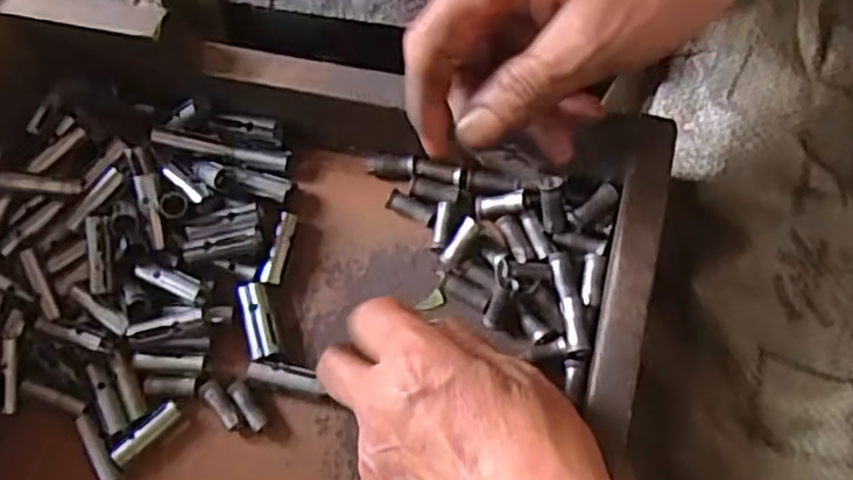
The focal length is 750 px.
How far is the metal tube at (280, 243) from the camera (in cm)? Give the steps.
Endpoints: (289, 212), (267, 283)
Real size ≈ 3.7 cm
Apparent size = √((289 - 267)² + (283 - 212)²) = 74 px
Depth = focal length · real size / apparent size = 750 · 3.7 / 74 = 37.5 cm
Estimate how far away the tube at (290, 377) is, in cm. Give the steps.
Endpoints: (245, 372), (326, 392)
Real size ≈ 3.9 cm
Apparent size = √((326 - 245)² + (392 - 372)²) = 83 px
Depth = focal length · real size / apparent size = 750 · 3.9 / 83 = 35.2 cm
